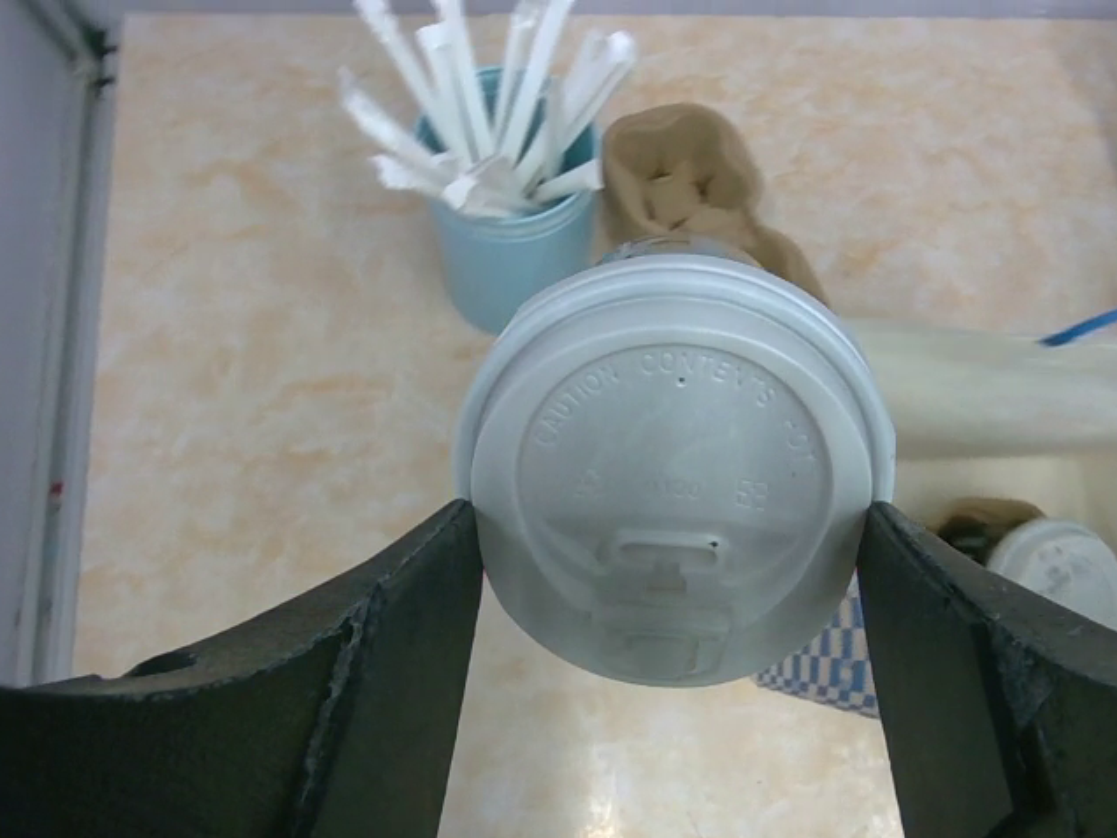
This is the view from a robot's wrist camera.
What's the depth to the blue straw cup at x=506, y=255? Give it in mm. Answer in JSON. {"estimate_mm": 445}
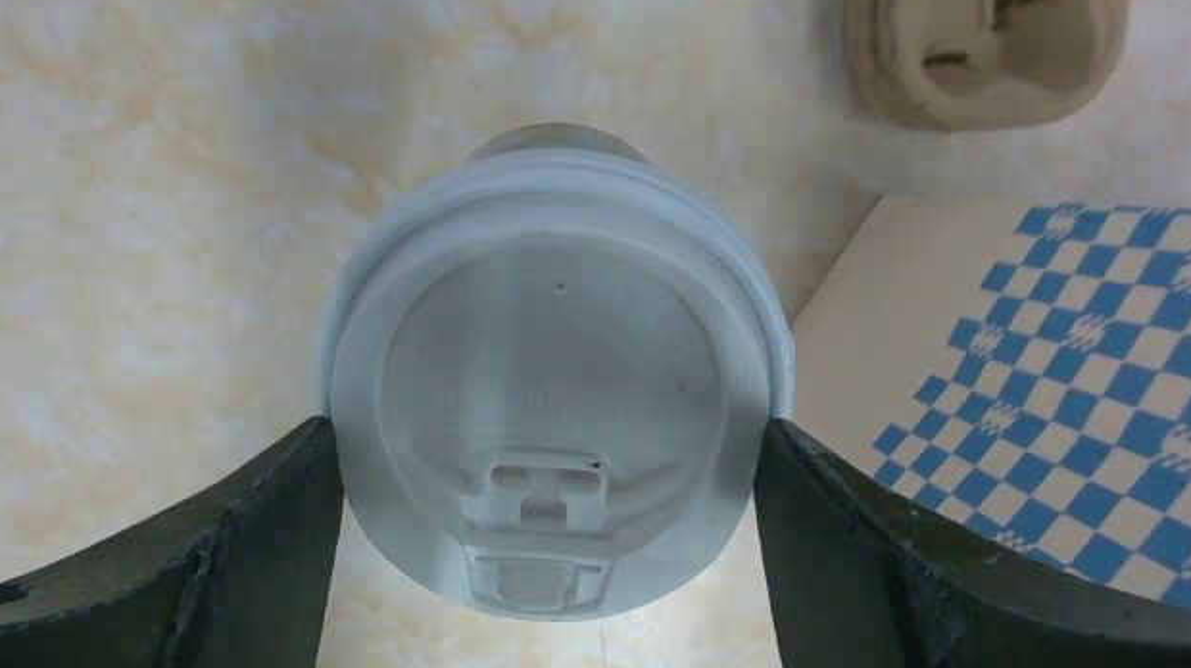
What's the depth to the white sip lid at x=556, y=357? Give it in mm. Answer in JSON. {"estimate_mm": 136}
